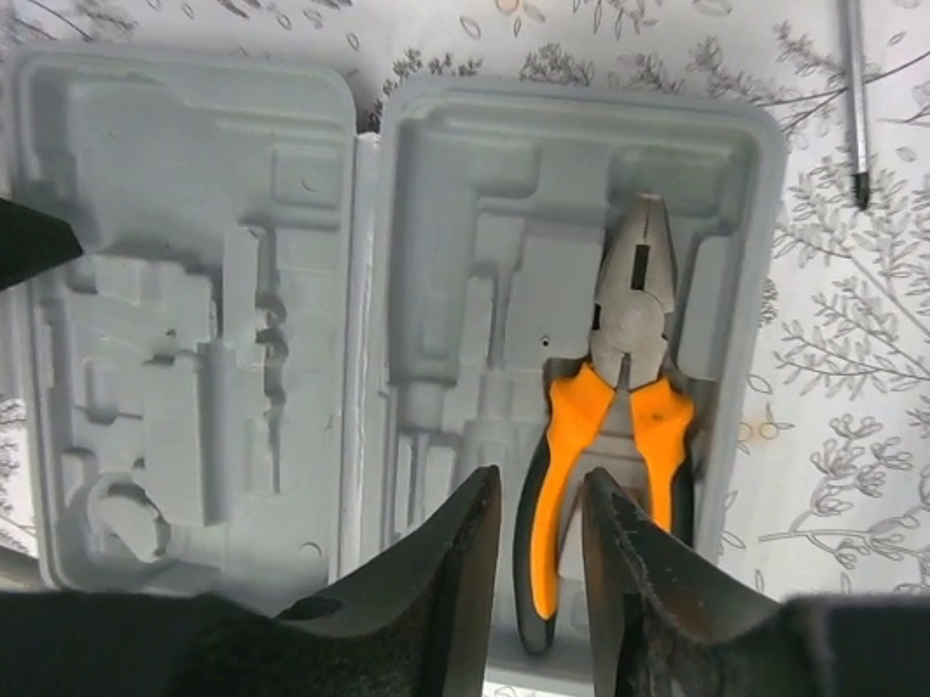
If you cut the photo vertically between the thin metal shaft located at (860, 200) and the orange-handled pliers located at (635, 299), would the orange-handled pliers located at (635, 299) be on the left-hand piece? yes
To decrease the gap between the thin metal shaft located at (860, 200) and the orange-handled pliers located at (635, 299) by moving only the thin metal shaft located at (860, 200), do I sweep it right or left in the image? left
